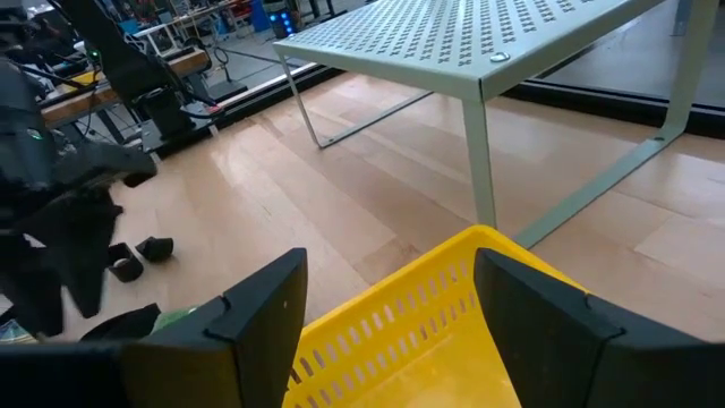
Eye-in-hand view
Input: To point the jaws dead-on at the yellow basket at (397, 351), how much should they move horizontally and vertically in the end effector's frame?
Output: right by 0.9 centimetres, then down by 9.2 centimetres
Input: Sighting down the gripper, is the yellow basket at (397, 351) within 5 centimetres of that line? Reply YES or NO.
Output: NO
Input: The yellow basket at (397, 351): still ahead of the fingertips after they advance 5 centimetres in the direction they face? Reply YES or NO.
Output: YES
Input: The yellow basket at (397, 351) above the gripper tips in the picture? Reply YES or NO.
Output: NO
